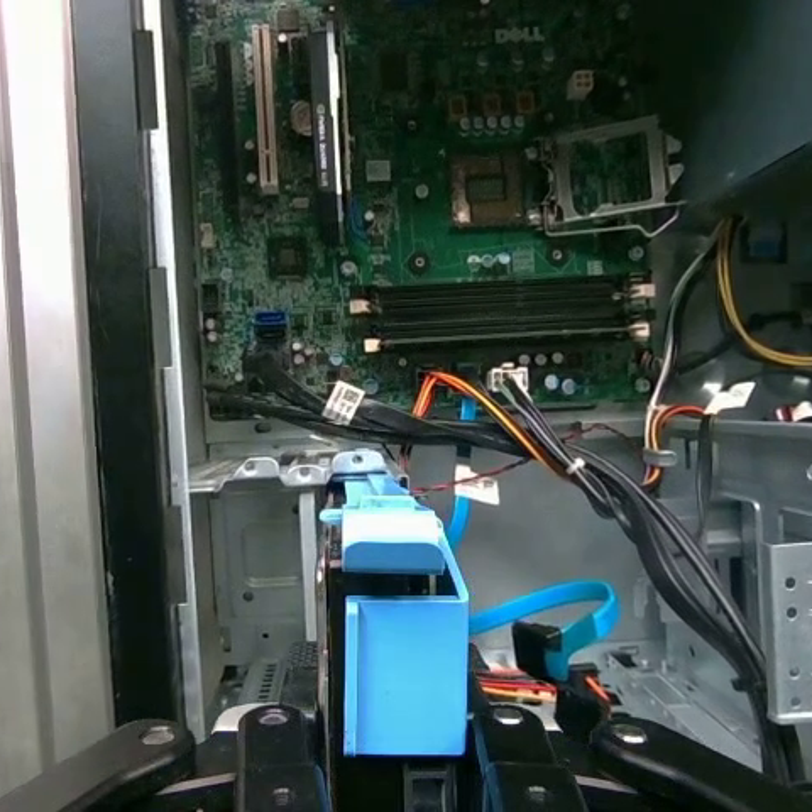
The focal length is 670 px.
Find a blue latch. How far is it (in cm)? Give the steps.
Position in the image: (405, 641)
Endpoints: (345, 620), (468, 609)
Apparent span = √((468 − 345)² + (620 − 609)²) = 123 px
Actual span ≈ 2.0 cm
Distance from the camera = focal length × actual span / apparent span = 670 × 2.0 / 123 = 10.9 cm
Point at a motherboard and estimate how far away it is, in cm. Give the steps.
Position in the image: (435, 178)
Endpoints: (195, 203), (675, 203)
Apparent span = 675 − 195 = 480 px
Actual span ≈ 24.9 cm
Distance from the camera = focal length × actual span / apparent span = 670 × 24.9 / 480 = 34.8 cm
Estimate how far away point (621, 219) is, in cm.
35.2
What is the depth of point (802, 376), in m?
0.370
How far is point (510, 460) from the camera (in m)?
0.327
